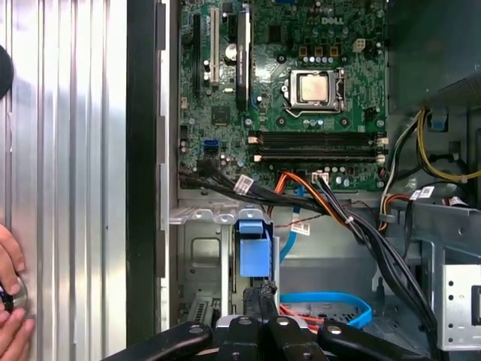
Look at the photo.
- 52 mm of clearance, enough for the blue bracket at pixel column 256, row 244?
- Yes
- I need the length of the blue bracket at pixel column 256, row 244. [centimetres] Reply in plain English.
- The longest visible dimension of the blue bracket at pixel column 256, row 244 is 4.0 cm.
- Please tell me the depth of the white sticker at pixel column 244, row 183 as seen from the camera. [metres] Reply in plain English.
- The camera is separated from the white sticker at pixel column 244, row 183 by 0.279 m.
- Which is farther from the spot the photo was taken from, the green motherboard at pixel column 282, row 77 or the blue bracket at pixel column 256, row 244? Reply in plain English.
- Seen from the camera, of the green motherboard at pixel column 282, row 77 and the blue bracket at pixel column 256, row 244 the further one is the green motherboard.
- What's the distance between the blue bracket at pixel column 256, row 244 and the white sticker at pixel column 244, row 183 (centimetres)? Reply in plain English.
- A string stretched from the blue bracket at pixel column 256, row 244 to the white sticker at pixel column 244, row 183 would measure 8.1 cm.
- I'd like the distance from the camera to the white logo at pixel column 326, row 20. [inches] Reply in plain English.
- Along the camera's viewing axis, the white logo at pixel column 326, row 20 is 13.8 in out.
